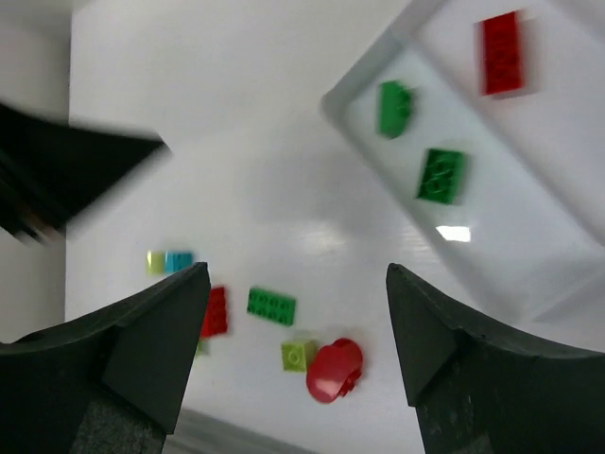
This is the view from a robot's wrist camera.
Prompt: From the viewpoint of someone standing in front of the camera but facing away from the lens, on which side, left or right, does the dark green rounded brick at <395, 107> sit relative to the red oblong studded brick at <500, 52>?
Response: left

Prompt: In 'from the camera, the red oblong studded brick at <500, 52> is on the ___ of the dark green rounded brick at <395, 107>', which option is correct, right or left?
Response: right

